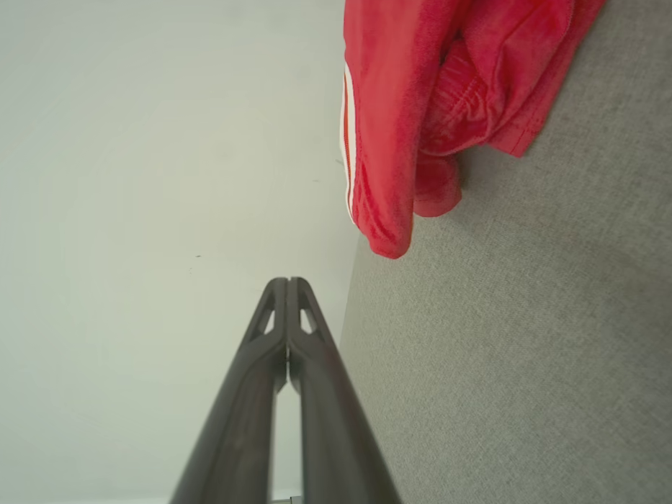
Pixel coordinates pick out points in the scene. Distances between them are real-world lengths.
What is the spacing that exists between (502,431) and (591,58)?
0.172m

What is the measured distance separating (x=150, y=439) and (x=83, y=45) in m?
0.855

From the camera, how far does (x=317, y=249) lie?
660 millimetres

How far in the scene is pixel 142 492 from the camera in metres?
0.852

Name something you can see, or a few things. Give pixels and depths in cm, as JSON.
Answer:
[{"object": "garment", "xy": [416, 114], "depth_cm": 14.8}]

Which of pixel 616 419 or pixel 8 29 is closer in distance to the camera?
pixel 616 419

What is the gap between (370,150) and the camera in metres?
0.170

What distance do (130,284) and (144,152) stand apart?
0.814 ft

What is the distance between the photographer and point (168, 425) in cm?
80.8

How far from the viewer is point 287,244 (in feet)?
2.108

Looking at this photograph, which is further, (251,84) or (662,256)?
(251,84)

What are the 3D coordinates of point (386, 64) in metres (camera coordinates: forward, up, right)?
(0.159, 0.083, 0.022)

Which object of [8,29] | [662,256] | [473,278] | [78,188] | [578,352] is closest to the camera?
[662,256]

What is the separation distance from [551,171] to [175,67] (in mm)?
496

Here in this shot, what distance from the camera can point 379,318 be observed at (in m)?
0.357

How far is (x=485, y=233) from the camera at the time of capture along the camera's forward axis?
19.9cm

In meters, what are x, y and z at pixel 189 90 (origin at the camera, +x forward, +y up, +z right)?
(0.486, 0.234, -0.212)

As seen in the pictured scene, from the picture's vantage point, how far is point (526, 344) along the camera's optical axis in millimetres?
171
